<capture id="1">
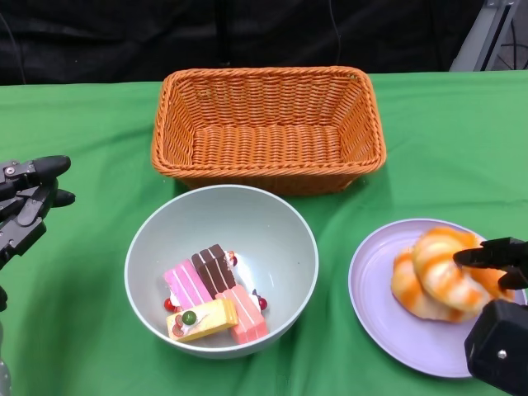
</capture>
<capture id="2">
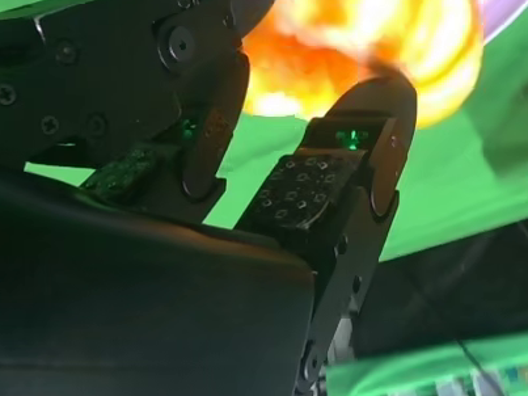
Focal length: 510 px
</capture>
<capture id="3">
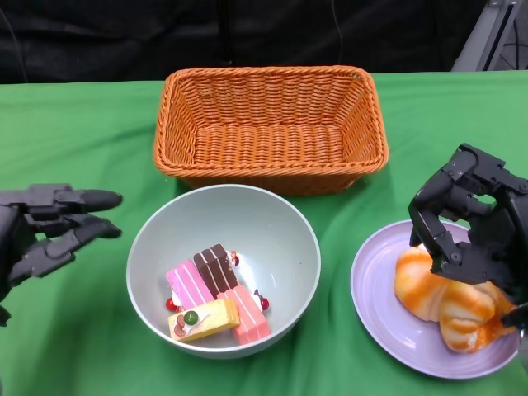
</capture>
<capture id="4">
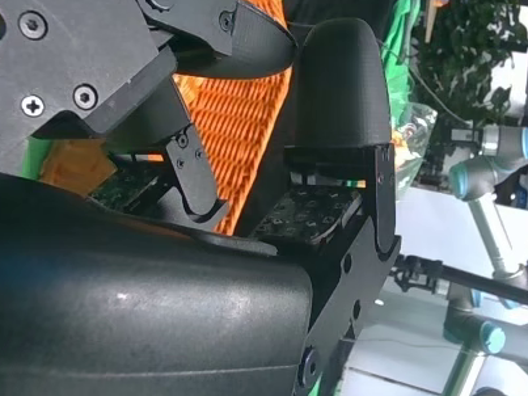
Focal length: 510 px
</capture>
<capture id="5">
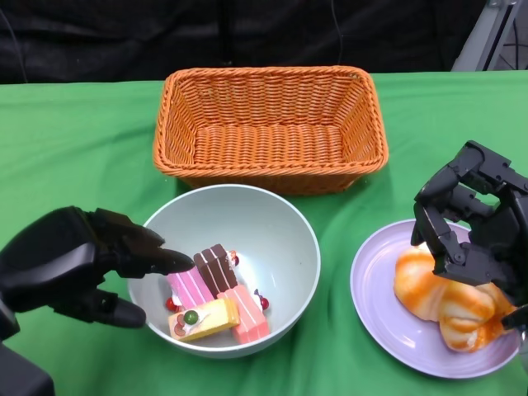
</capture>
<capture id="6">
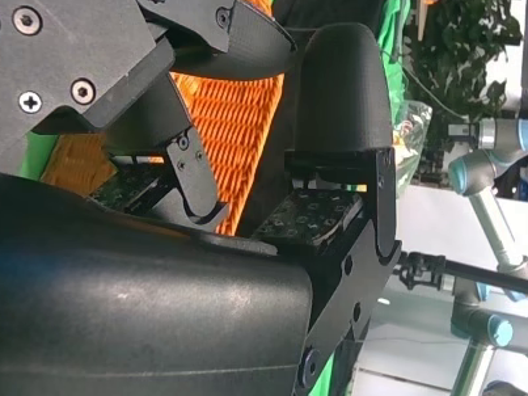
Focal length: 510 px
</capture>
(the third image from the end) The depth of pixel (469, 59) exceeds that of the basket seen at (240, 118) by 167 in.
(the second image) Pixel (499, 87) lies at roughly 12 in from the camera.
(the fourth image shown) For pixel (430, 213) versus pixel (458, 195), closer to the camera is pixel (458, 195).
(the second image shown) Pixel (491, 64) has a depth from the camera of 12 in.
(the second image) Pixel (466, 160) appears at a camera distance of 15 in.
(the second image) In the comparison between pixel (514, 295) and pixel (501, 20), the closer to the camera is pixel (501, 20).
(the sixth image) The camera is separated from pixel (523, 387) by 64 in.
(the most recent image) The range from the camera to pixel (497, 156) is 51 in.
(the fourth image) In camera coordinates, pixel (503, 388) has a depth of 65 in.
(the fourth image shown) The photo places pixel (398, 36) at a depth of 45 in.
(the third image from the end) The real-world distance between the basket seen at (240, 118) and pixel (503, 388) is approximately 61 in.
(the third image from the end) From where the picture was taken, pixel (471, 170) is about 59 in away.
